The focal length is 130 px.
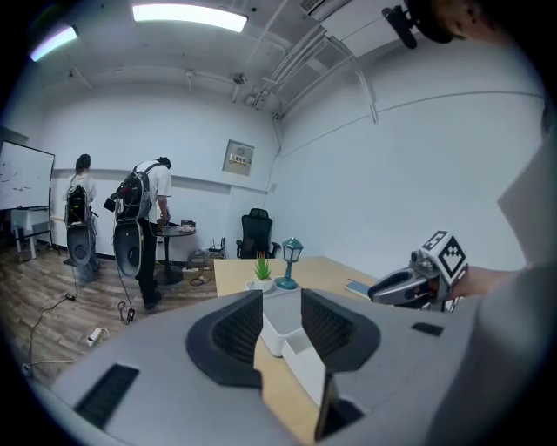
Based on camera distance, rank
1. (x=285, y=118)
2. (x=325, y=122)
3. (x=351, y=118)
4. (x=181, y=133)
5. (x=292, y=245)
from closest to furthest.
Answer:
1. (x=292, y=245)
2. (x=351, y=118)
3. (x=325, y=122)
4. (x=181, y=133)
5. (x=285, y=118)

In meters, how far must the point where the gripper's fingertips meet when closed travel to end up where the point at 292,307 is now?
0.311

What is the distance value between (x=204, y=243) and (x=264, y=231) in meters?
1.037

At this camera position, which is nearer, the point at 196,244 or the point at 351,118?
the point at 351,118

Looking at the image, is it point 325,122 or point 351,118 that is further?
point 325,122

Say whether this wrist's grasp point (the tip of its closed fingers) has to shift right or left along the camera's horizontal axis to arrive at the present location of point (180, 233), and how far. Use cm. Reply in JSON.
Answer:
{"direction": "left", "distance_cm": 117.4}

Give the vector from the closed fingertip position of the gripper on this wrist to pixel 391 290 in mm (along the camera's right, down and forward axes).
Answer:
(184, 64, 61)

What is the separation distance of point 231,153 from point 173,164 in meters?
0.949

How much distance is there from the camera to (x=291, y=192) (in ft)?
6.266

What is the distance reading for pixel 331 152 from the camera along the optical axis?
129.0 cm

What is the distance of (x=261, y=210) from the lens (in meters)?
2.180

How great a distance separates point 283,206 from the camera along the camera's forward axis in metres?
2.064

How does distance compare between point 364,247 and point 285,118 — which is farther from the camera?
point 285,118

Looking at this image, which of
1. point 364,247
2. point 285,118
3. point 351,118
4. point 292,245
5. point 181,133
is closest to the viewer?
point 292,245

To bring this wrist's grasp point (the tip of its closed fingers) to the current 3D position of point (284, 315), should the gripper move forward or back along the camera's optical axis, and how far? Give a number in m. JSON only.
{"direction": "forward", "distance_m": 0.201}

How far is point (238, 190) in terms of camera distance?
2.167 meters

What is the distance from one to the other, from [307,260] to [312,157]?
1262mm

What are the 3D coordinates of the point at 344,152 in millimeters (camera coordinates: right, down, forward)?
(646, -703, 1148)

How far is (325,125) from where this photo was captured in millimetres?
1358

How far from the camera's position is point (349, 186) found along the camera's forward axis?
110.5cm

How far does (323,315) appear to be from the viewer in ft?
0.262

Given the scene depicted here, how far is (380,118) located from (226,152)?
2131 millimetres

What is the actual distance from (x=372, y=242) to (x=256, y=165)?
2102 millimetres

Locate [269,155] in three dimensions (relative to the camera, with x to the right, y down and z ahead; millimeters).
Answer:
(-194, -1264, 2295)

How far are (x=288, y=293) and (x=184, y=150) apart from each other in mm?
2368

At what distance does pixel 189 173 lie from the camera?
1.724m

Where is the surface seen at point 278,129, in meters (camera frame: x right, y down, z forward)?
(-0.016, -1.868, 2.295)
